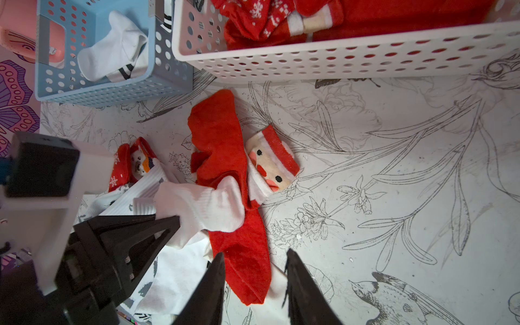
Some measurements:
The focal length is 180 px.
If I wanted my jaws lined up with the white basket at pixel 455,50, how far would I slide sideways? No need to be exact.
right 0.14 m
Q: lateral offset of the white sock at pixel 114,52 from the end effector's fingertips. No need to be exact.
left 0.27 m
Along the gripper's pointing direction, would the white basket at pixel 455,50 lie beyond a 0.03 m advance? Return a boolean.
true
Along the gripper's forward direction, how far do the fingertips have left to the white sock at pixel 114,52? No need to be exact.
0.33 m
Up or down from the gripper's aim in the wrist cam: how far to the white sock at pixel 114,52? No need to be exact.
up 0.10 m
